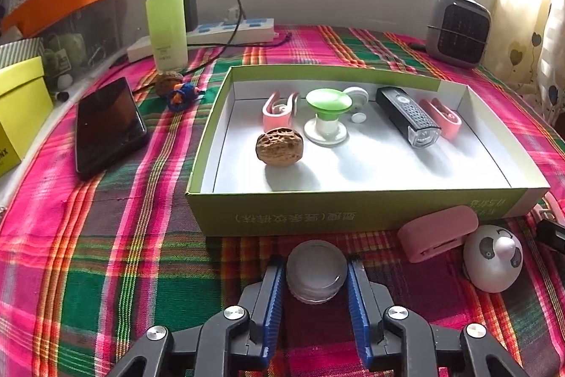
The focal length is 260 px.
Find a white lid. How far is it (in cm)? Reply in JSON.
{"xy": [315, 265], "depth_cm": 11.2}
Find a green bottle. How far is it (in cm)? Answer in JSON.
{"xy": [167, 37], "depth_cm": 23.4}
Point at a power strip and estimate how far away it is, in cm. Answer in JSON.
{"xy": [259, 29], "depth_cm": 33.2}
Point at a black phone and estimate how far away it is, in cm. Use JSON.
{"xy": [111, 129], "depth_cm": 17.8}
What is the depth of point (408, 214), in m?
0.134
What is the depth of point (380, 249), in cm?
13.9
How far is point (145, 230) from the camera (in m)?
0.133
